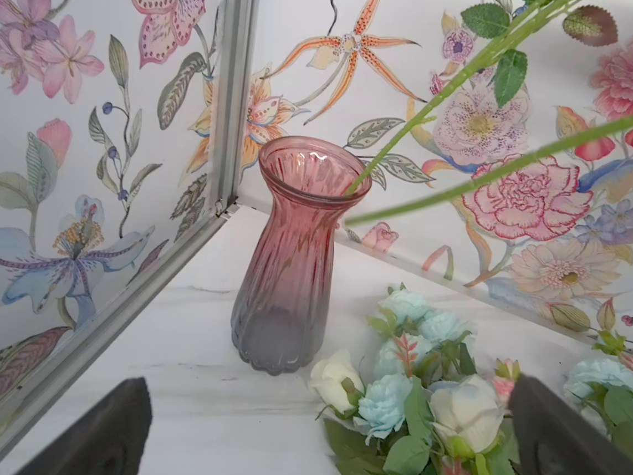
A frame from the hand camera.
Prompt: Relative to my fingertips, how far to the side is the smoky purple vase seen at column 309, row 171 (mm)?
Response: 21 mm to the left

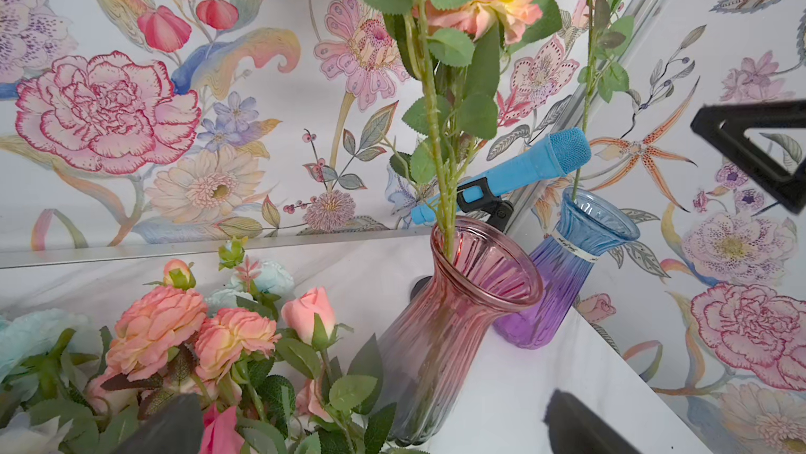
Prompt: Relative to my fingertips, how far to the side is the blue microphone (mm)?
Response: 202 mm to the right

